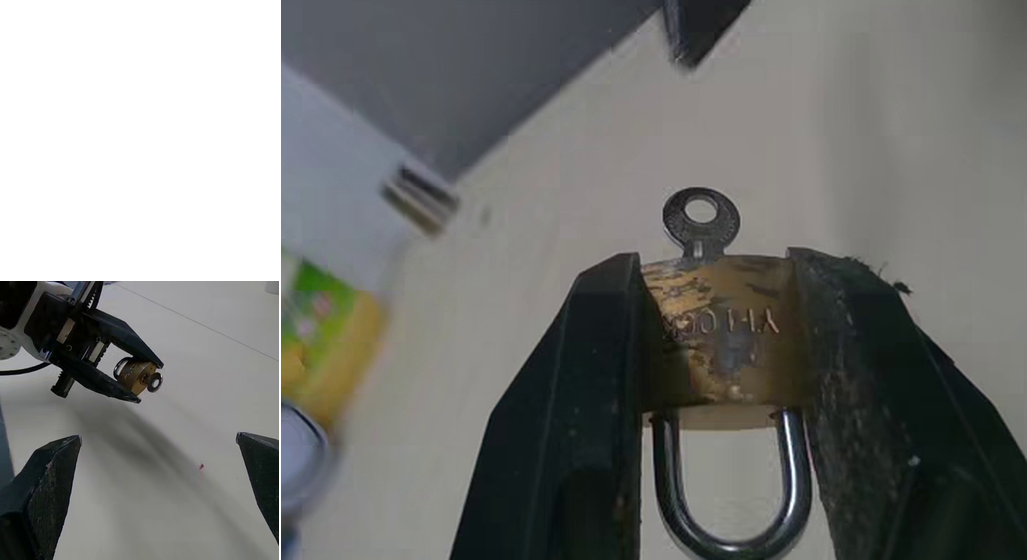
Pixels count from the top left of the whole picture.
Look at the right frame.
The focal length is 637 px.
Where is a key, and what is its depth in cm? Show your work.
Position in the image: (698, 220)
Opposite edges: (663, 223), (739, 223)
Size in pixels = 739 − 663 = 76 px
Physical size ≈ 1.4 cm
Distance from the camera = focal length × physical size / size in pixels = 637 × 1.4 / 76 = 11.7 cm
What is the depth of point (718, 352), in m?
0.087
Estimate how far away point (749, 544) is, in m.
0.081
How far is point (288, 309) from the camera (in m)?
0.595
